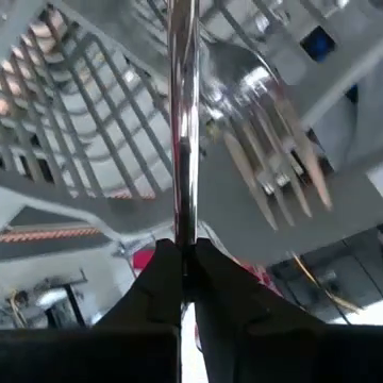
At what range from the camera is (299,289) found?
7.556ft

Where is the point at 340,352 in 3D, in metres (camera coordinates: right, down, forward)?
(0.015, 0.016, 0.036)

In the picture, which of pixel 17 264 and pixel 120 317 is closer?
pixel 120 317

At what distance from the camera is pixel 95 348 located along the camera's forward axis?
0.033 m

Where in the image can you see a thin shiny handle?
(179, 128)

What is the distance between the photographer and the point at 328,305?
2239mm

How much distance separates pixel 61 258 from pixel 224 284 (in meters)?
3.416

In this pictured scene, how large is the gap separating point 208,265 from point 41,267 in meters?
3.437

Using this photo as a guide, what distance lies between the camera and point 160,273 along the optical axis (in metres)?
0.078

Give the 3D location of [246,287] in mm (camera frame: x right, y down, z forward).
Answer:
(11, 20, 74)

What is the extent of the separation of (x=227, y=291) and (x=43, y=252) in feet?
10.099

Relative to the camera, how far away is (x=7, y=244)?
93.39 inches

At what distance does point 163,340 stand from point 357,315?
2490mm

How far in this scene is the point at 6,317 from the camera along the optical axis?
361.0cm

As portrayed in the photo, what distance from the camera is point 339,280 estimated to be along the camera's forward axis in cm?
226.3

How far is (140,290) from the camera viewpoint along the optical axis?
0.069 meters

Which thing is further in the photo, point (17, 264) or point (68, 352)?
point (17, 264)
